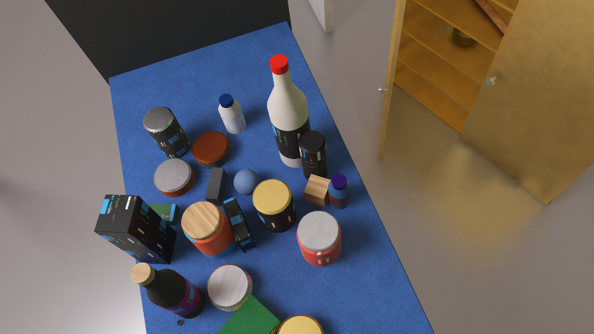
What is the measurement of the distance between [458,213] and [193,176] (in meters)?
1.039

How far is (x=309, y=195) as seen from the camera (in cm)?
86.1

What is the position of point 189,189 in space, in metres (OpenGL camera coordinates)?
(-0.237, -0.049, -0.932)

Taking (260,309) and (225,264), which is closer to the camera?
(260,309)

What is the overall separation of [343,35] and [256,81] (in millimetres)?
1098

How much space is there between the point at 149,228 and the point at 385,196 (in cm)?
104.2

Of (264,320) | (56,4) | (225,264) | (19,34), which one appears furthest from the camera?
(19,34)

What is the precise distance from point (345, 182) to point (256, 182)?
0.194 metres

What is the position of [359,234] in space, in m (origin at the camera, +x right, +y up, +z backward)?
(0.126, -0.136, -0.853)

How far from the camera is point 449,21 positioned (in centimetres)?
137.5

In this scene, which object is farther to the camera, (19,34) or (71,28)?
(19,34)

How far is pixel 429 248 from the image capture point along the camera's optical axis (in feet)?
4.937

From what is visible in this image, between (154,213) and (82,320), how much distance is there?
0.991 metres

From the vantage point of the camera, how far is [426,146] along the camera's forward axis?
5.583 ft

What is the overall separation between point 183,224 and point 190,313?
0.538ft

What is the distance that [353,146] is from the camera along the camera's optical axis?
68.27 inches

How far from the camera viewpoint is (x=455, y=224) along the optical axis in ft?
5.044

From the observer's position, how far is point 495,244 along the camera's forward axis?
1488 millimetres

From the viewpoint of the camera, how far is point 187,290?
722 millimetres

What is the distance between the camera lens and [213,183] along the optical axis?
2.947 feet

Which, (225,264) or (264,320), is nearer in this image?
(264,320)

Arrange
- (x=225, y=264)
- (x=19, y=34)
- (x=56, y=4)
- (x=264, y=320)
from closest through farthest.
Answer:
(x=264, y=320)
(x=225, y=264)
(x=56, y=4)
(x=19, y=34)

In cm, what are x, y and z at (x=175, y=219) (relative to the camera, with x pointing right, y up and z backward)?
(-25.7, -11.0, -89.4)
